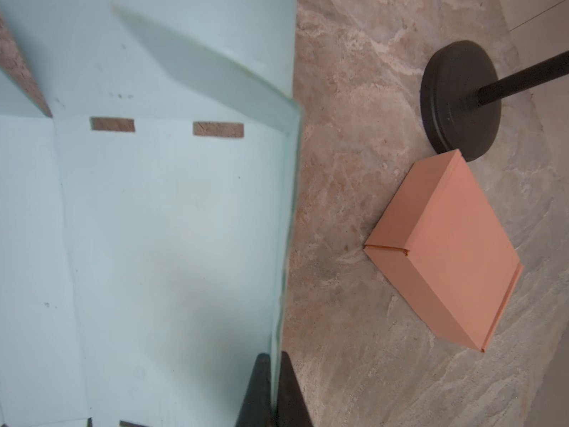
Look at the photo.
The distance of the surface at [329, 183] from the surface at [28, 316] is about 0.214 metres.
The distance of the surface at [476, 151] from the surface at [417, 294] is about 0.164 metres.
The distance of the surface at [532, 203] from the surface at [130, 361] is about 0.510 metres.
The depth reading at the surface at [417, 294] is 0.225 metres.
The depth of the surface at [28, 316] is 0.117 metres.
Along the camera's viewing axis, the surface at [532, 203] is 0.368 metres out.
